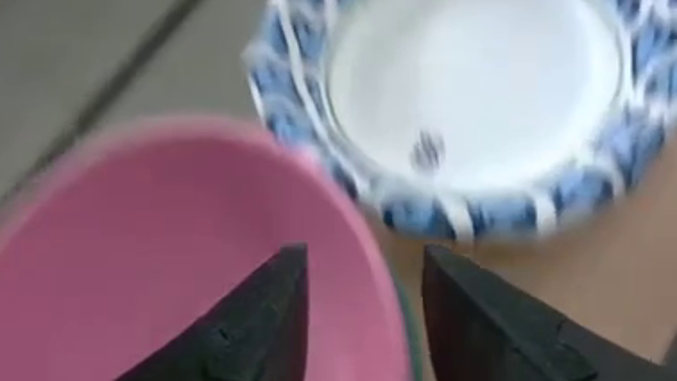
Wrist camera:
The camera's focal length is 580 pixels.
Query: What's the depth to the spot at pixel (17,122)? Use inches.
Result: 63.6 in
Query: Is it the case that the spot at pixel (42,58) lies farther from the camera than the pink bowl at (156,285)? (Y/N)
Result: Y
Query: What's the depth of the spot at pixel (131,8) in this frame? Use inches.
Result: 67.1 in
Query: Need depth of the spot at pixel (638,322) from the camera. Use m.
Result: 0.214 m
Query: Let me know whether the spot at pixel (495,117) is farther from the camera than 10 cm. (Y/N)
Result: Y
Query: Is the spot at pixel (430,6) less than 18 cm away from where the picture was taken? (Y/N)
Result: N
